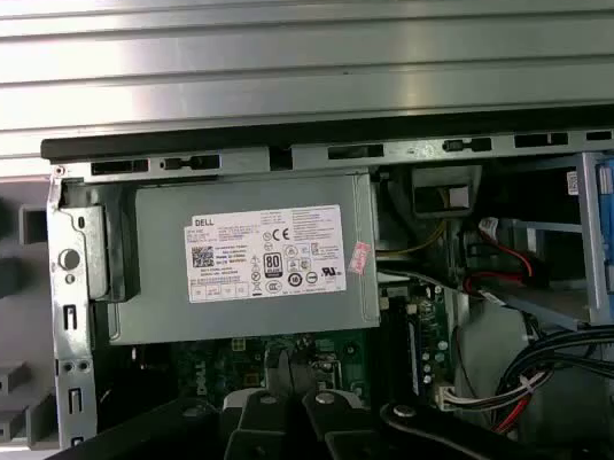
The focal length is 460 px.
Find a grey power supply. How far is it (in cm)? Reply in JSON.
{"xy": [243, 256], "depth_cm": 22.3}
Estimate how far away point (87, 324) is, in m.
0.209
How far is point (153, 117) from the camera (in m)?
0.382
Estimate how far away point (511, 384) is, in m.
0.321
